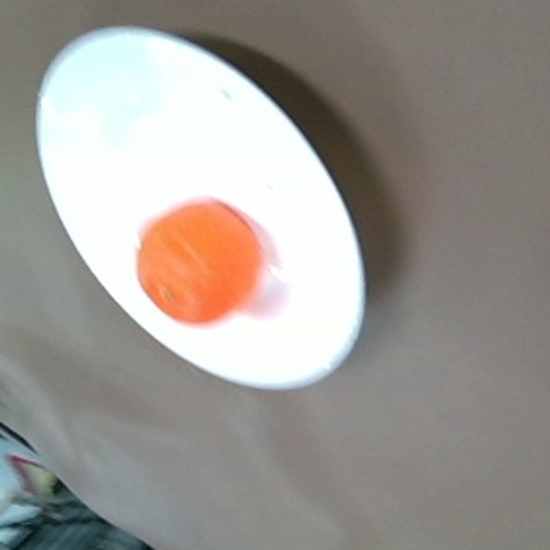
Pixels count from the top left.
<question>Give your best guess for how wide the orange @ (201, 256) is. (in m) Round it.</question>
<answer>0.07 m.</answer>
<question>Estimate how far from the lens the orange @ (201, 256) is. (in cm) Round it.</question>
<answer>42 cm.</answer>
